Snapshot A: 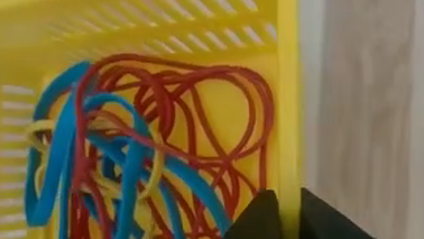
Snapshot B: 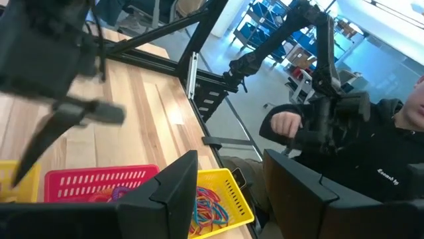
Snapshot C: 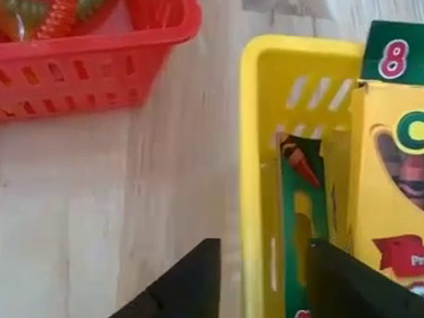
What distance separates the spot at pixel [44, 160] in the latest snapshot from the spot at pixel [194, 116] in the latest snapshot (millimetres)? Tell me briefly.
About 58 mm apart.
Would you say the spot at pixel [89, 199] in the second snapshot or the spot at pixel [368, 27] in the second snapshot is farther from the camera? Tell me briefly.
The spot at pixel [368, 27] in the second snapshot sits farther back.
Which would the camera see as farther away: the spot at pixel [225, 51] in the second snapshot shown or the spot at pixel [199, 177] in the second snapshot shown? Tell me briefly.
The spot at pixel [225, 51] in the second snapshot shown is deeper.
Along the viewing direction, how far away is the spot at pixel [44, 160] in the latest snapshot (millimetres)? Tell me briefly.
156 mm.
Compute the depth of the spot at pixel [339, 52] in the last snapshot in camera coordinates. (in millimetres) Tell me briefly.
118 mm from the camera.
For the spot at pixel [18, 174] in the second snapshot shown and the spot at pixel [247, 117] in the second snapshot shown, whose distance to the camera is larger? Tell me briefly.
The spot at pixel [247, 117] in the second snapshot shown.
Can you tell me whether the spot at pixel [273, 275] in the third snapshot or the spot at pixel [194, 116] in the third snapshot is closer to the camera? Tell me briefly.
The spot at pixel [273, 275] in the third snapshot, it seems.
